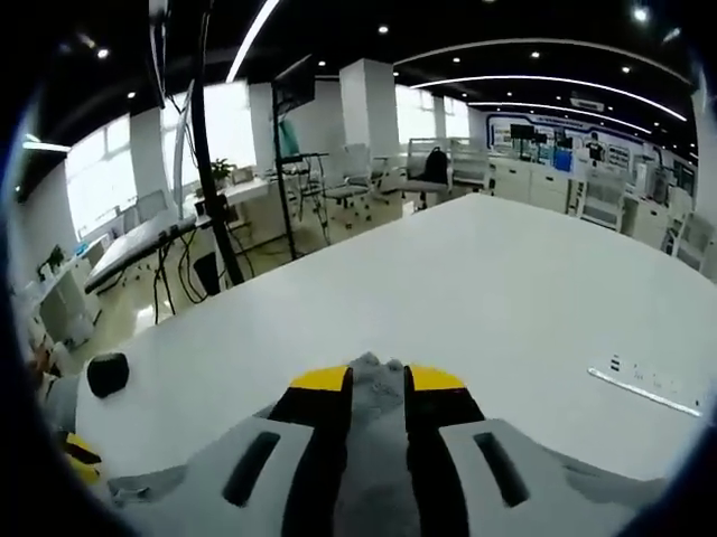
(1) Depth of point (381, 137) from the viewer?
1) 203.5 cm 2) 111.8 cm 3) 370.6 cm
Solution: 3
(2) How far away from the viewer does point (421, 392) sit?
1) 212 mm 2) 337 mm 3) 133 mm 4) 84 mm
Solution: 4
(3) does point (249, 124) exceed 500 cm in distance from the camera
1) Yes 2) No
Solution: 2
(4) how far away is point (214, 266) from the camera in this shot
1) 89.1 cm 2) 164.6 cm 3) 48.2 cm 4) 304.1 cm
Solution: 2
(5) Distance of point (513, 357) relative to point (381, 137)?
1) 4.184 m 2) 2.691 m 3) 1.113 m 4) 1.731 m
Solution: 1
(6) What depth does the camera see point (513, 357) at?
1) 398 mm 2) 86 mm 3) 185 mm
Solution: 3
